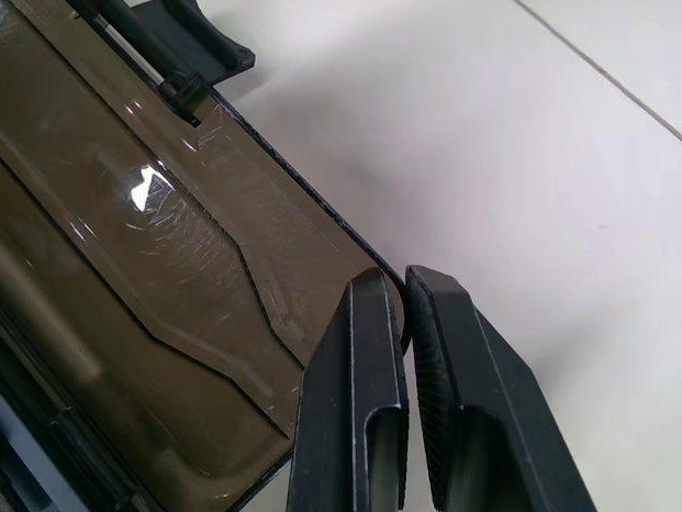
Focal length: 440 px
distance camera point [276, 360]
Answer: 4.4 inches
Which of point [380, 173] or point [144, 89] is the shorter distance from the camera?
Answer: point [144, 89]
Is the gap between the camera and point [381, 264] smaller than 2 inches? (Y/N)
Answer: N
Please tell me the depth of point [325, 251] as seen from the camera.
Answer: 4.6 inches
